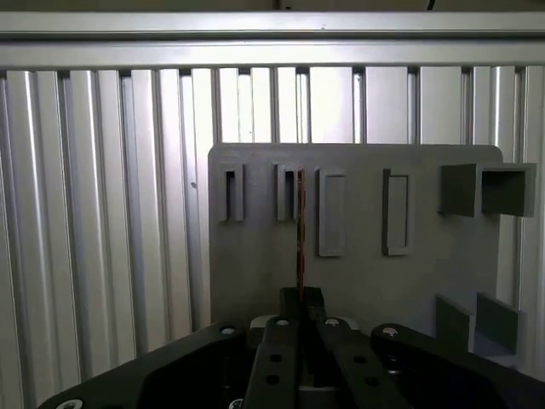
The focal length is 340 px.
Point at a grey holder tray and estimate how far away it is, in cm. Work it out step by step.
Position in the image: (390, 243)
Edges: (210, 237), (497, 240)
Size in the image = √((497 − 210)² + (240 − 237)²) = 287 px
Actual size ≈ 20.4 cm
Depth = focal length × actual size ÷ size in the image = 340 × 20.4 ÷ 287 = 24.2 cm
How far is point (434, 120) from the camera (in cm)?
23.8
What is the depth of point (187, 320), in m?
0.237
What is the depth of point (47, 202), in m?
0.226
